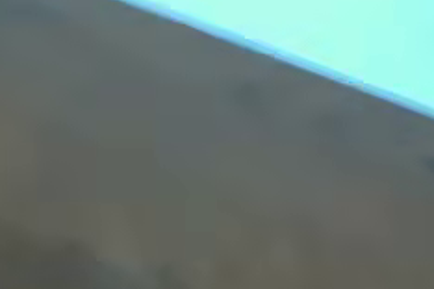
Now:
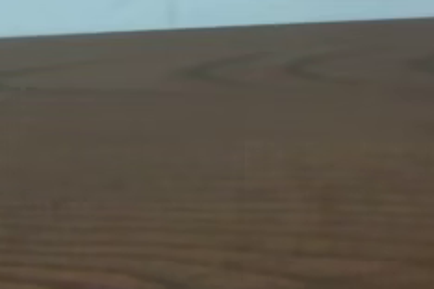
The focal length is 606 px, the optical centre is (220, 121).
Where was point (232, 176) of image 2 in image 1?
[241, 201]
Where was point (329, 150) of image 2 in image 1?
[329, 211]
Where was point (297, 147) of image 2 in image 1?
[304, 197]
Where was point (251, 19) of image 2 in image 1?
[302, 58]
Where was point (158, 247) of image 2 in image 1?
[162, 239]
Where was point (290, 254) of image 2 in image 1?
out of view
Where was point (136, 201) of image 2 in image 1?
[154, 189]
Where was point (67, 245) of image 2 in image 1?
[86, 205]
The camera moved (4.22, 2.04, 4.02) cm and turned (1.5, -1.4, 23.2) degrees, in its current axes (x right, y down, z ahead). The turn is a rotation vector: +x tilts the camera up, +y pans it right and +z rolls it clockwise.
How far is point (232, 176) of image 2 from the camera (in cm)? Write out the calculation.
Same point in image 1: (241, 201)
Lens distortion: small
Corrected for the turn = (241, 201) rotated by (-1.5, 1.4, -23.2) degrees = (289, 199)
Disparity in x = 289 - 232 = 57 px
Pixels from centre = 289 - 220 = 69 px
Depth = (focal length * move right - pixels from centre * move ahead) / disparity = (606 * 4.22 - 69 * 4.02) / 57 = (2557.32 - 277.38) / 57 = 2279.94 / 57 = 40.0 cm
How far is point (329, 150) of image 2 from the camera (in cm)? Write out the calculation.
Same point in image 1: (329, 211)
Lens distortion: small
Corrected for the turn = (329, 211) rotated by (-1.5, 1.4, -23.2) degrees = (374, 174)
Disparity in x = 374 - 329 = 45 px
Pixels from centre = 374 - 220 = 154 px
Depth = (focal length * move right - pixels from centre * move ahead) / disparity = (606 * 4.22 - 154 * 4.02) / 45 = (2557.32 - 619.08) / 45 = 1938.24 / 45 = 43.1 cm
